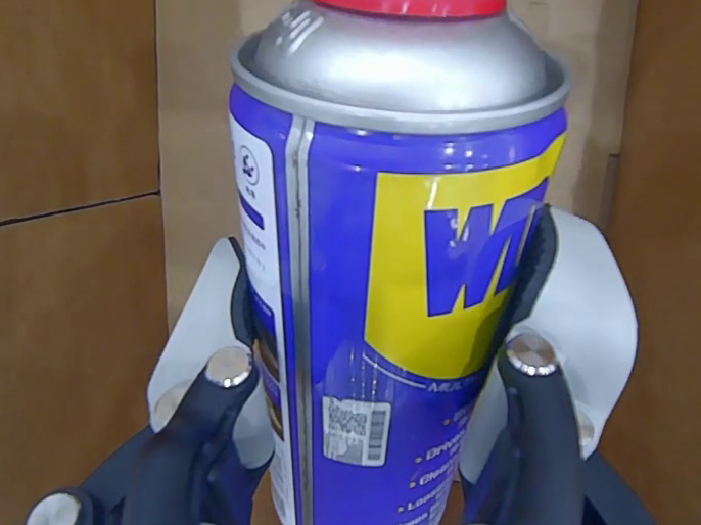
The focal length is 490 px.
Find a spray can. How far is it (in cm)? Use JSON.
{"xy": [398, 114], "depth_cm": 6.7}
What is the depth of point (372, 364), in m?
0.091
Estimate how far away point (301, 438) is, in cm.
11.0
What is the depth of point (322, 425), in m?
0.104
